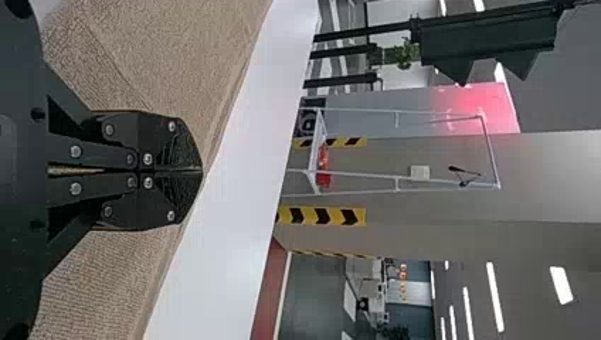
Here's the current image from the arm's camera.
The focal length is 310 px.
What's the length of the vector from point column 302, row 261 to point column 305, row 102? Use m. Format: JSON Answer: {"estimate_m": 1.81}
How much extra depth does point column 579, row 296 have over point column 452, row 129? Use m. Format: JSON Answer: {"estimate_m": 0.68}
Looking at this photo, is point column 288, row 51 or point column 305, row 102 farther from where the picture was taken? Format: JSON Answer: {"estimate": "point column 305, row 102"}
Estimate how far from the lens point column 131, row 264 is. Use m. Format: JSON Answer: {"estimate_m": 0.21}
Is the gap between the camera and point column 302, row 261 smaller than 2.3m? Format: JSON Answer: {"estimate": false}
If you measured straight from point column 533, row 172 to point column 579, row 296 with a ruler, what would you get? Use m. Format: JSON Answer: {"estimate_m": 1.99}
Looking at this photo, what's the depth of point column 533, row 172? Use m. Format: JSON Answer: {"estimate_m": 1.93}
